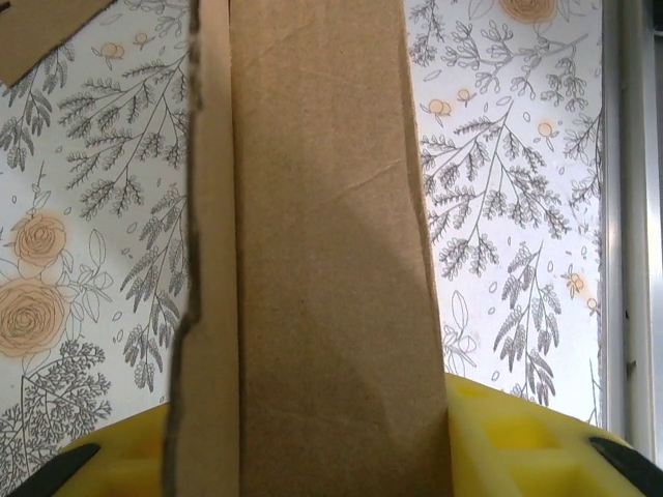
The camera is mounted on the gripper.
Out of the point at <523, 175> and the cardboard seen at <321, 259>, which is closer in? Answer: The cardboard seen at <321, 259>.
